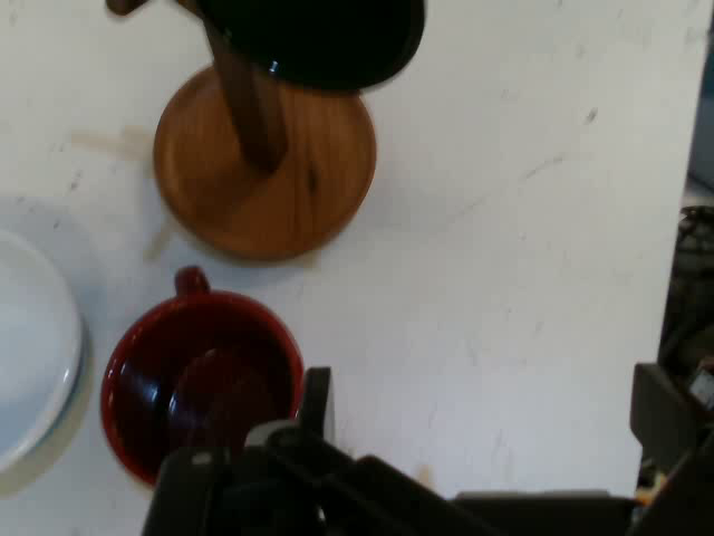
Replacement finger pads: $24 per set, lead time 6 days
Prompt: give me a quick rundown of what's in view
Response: A black gripper is over a worn white tabletop, with one finger close to a red mug. A white dish is partly in view at the left, and a wooden stand with a round base holds a dark green, cup-like item at the top. Some dark clutter shows past the table's right edge.

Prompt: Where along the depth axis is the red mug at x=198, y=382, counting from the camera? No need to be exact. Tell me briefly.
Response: 413 mm from the camera.

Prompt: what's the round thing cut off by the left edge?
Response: It's a white dish, likely a plate or saucer.

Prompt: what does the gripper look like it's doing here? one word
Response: Grasping

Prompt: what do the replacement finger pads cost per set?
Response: $24 per set

